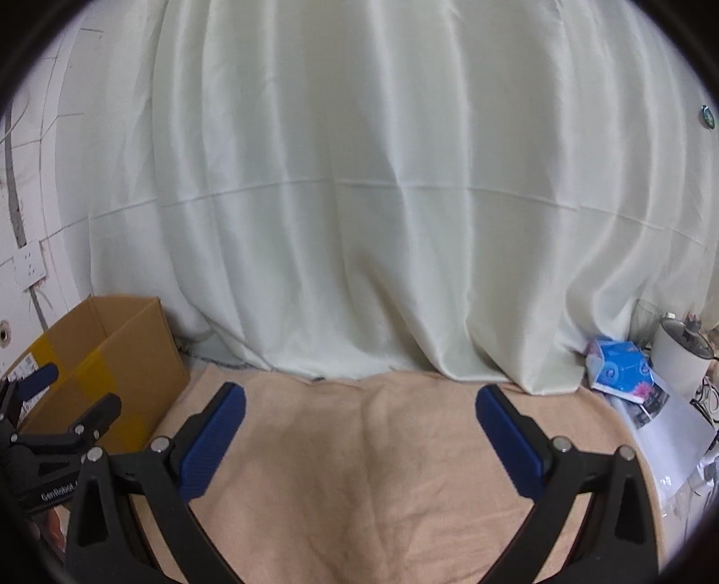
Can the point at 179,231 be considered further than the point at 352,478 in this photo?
Yes

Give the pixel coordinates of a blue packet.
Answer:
(623, 371)

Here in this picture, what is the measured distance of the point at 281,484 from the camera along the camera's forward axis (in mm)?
254

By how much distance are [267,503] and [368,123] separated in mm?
415

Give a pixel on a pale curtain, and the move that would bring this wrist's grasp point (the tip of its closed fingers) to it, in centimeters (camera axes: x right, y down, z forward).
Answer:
(360, 202), offset (0.0, -15.0, 15.8)

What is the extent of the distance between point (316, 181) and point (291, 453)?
34.0 cm

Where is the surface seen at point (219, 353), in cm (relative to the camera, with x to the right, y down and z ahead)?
(-26.0, 8.7, 46.5)

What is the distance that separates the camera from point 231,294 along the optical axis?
37.5 cm

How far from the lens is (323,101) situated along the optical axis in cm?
25.8

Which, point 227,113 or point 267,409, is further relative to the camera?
point 267,409

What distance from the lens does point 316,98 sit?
261 millimetres

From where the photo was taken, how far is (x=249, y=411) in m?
0.351

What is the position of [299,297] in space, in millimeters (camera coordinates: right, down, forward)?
(-88, -14, 402)

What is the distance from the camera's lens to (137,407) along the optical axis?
0.268 metres

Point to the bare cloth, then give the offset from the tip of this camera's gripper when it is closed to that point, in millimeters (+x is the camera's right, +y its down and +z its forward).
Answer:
(360, 472), offset (0, 149, 142)

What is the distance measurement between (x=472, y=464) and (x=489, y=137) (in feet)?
1.258

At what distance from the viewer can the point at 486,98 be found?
0.230m

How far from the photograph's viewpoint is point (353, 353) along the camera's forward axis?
1.473ft

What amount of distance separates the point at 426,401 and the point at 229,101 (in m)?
0.485

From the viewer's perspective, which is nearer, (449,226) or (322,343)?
(449,226)

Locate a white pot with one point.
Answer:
(681, 360)
